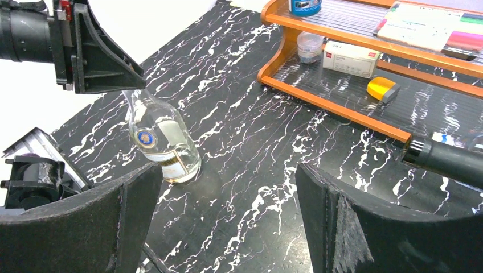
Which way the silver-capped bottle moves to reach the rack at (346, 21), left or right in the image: right.
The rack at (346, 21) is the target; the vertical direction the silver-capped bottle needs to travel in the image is up.
